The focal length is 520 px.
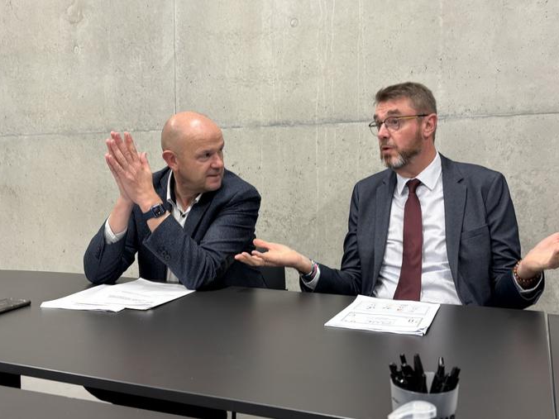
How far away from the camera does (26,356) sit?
1113 mm

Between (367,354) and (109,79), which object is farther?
(109,79)

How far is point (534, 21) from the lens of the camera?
8.50 feet

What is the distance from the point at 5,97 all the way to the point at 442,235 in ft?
11.0

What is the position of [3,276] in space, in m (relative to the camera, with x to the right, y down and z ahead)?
(-1.09, 0.26, 2.02)

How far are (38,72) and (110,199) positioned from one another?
3.61 ft

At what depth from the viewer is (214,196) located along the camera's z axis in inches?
81.0

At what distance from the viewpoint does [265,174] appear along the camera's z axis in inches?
124

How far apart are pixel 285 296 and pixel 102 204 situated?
7.80ft

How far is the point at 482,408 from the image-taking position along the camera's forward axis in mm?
840

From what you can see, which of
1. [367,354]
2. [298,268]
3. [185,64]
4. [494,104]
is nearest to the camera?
[367,354]

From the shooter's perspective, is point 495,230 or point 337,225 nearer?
point 495,230

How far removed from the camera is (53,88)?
3689mm

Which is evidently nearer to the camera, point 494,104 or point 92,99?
point 494,104

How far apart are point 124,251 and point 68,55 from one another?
217 centimetres

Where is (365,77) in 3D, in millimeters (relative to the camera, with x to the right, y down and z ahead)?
(482, -739, 2898)

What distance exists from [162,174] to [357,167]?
1.19 m

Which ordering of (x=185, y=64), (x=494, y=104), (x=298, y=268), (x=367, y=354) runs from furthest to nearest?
(x=185, y=64) → (x=494, y=104) → (x=298, y=268) → (x=367, y=354)

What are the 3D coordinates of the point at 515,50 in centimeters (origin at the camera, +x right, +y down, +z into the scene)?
(119, -80, 263)

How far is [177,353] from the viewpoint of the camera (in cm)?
111

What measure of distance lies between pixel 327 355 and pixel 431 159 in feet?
4.62

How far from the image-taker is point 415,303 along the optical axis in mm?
1492

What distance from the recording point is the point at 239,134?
10.5 ft
